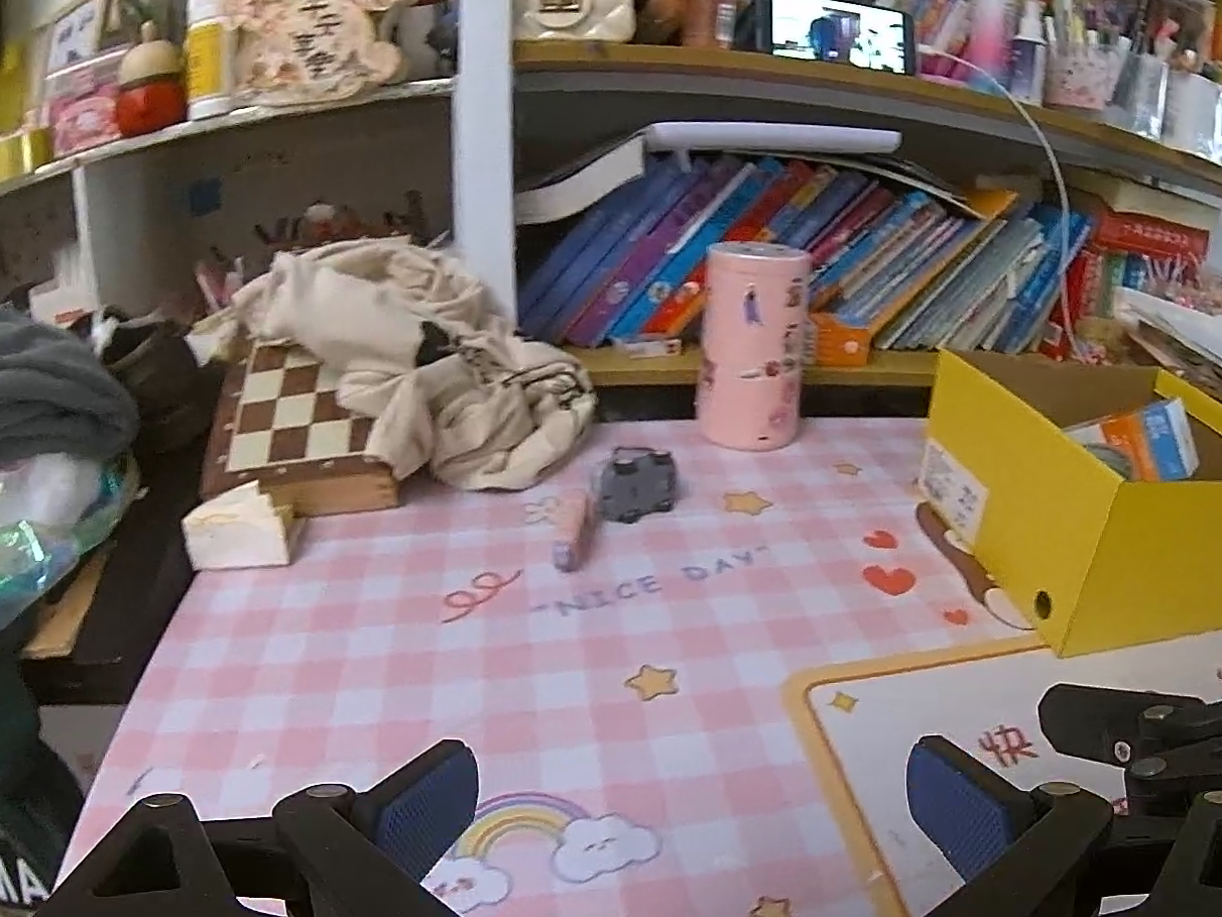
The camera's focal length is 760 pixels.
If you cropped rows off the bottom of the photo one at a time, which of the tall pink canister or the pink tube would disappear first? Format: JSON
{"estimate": "the pink tube"}
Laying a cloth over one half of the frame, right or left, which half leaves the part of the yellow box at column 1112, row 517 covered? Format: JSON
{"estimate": "right"}
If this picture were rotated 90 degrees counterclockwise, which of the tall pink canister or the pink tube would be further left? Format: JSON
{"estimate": "the tall pink canister"}
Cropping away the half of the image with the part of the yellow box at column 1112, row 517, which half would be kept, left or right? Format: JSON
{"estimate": "left"}
